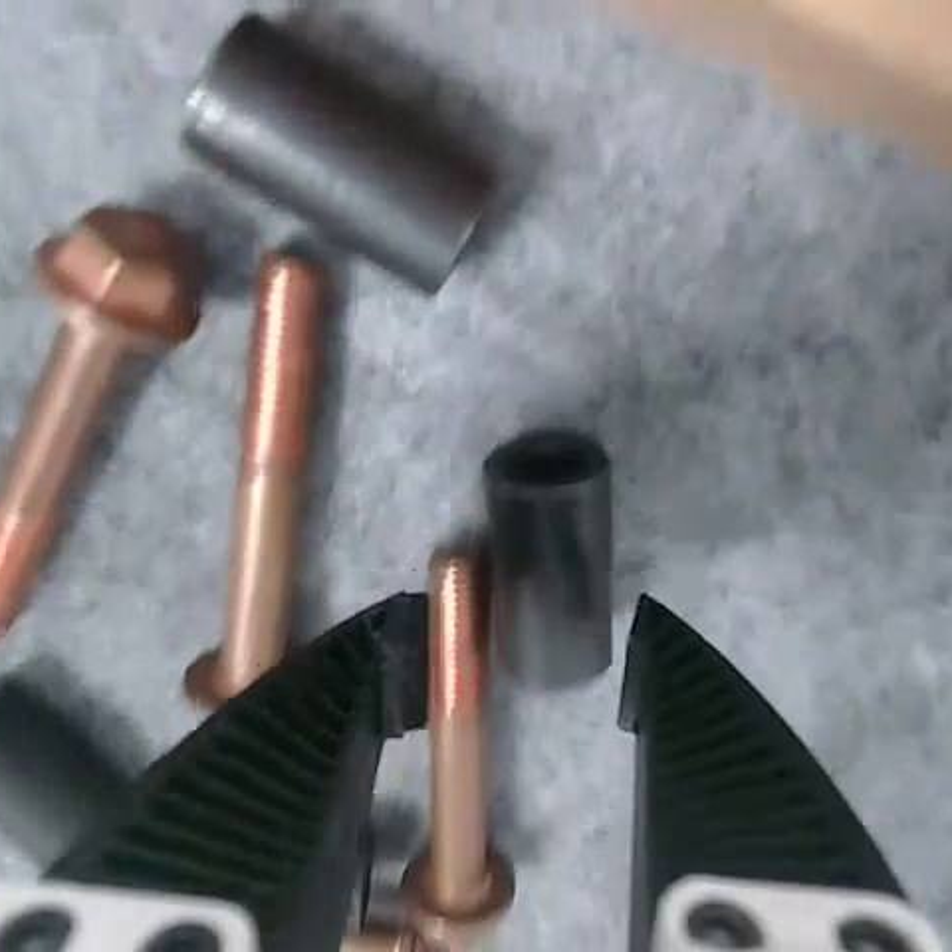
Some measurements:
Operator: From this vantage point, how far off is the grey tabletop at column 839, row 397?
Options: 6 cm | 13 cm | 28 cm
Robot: 13 cm
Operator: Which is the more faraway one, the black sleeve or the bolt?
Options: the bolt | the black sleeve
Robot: the bolt
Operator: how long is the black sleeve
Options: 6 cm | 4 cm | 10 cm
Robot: 4 cm
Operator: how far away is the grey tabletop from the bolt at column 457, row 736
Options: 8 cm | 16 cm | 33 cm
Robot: 8 cm
